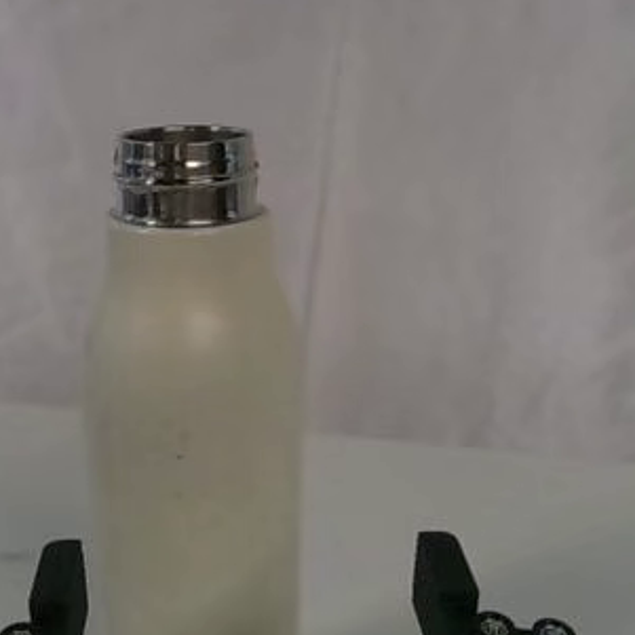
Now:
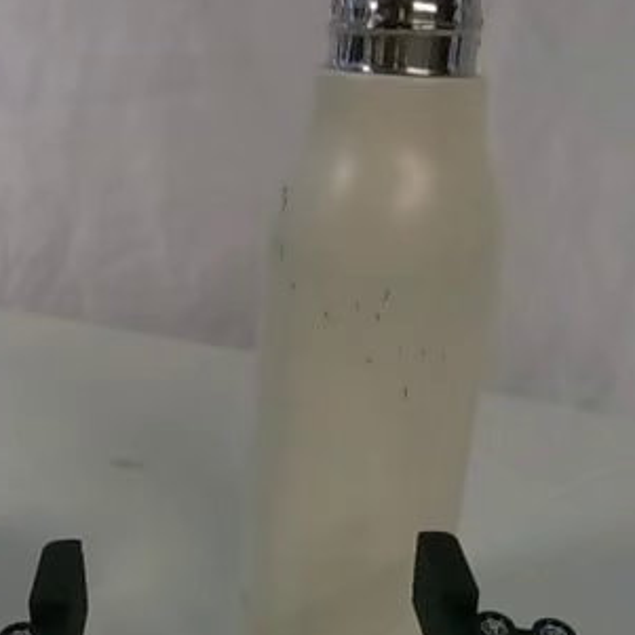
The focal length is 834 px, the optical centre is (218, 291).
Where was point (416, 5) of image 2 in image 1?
[189, 163]
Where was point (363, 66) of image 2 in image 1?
[148, 221]
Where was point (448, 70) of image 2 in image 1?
[228, 217]
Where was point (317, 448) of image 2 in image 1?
[147, 575]
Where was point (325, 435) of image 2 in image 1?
[153, 564]
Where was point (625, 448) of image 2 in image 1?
[498, 484]
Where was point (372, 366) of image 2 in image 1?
[184, 500]
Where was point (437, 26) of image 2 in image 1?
[213, 178]
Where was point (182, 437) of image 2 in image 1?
[72, 519]
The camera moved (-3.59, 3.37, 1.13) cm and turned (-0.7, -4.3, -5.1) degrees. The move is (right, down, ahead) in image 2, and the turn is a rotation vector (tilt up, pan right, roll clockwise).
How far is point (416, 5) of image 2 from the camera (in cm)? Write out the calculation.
In image 1: (189, 163)
Lens distortion: small
Corrected for the turn = (189, 163) rotated by (0.7, 4.3, 5.1) degrees = (264, 153)
Shift in x = 264 - 416 = -152 px
Pixels from centre = 264 - 218 = 46 px
Depth = (focal length · move right - pixels from centre · move ahead) / shift = (834 · (-3.59) - 46 · 1.13) / (-152) = (-2994.06 - 51.98) / (-152) = -3046.04 / (-152) = 20.0 cm
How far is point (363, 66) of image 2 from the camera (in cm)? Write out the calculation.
In image 1: (148, 221)
Lens distortion: small
Corrected for the turn = (148, 221) rotated by (0.7, 4.3, 5.1) degrees = (218, 208)
Shift in x = 218 - 363 = -145 px
Pixels from centre = 218 - 218 = 0 px
Depth = (focal length · move right - pixels from centre · move ahead) / shift = (834 · (-3.59) - 0 · 1.13) / (-145) = (-2994.06 - 0) / (-145) = -2994.06 / (-145) = 20.6 cm
